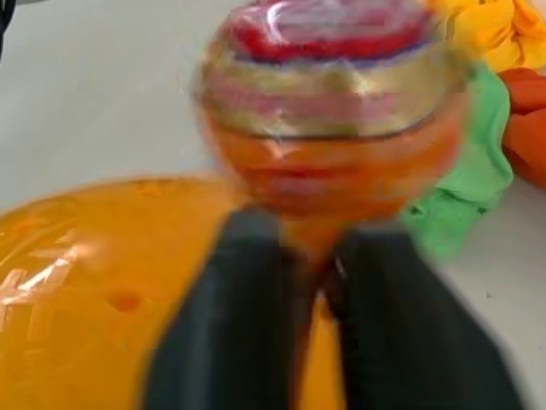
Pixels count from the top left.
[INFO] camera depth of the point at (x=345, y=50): 0.092 metres.
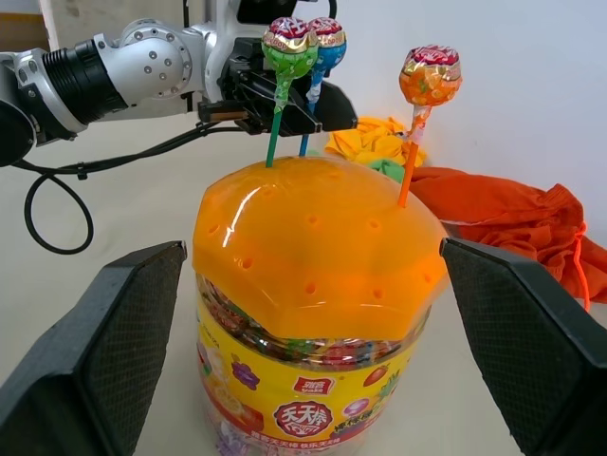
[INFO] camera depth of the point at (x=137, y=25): 0.288 metres.
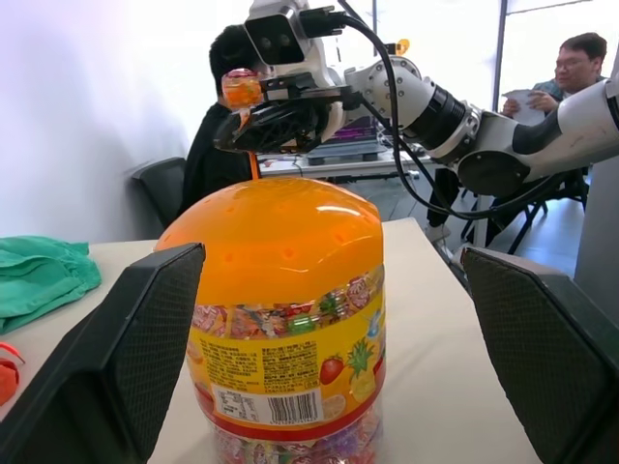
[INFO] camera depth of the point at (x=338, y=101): 0.313 metres.
